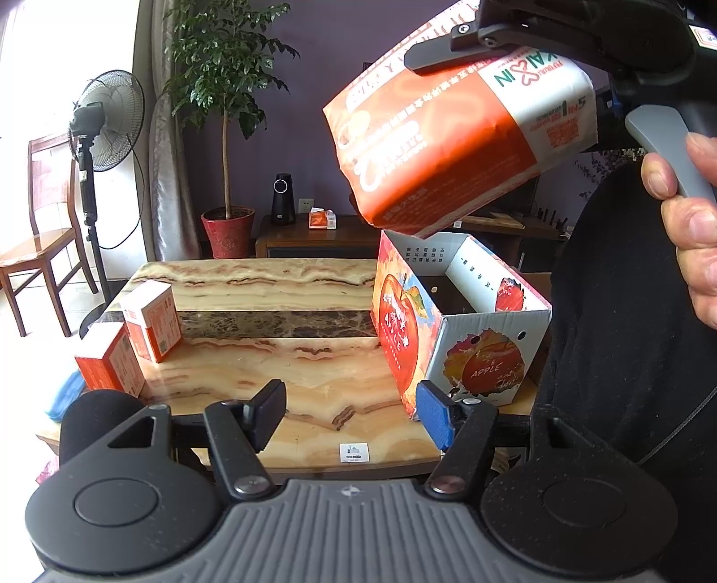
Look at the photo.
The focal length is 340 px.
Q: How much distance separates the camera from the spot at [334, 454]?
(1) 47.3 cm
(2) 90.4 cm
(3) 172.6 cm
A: (1) 47.3 cm
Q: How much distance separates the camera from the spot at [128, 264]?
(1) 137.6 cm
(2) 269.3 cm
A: (1) 137.6 cm
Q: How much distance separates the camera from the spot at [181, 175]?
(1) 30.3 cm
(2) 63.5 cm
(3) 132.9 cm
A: (3) 132.9 cm
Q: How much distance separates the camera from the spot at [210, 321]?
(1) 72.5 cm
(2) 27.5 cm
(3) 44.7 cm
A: (1) 72.5 cm
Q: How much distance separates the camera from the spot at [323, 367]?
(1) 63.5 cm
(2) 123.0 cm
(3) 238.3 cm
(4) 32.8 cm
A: (1) 63.5 cm
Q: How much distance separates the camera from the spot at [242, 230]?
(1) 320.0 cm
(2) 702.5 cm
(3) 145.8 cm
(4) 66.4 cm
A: (3) 145.8 cm
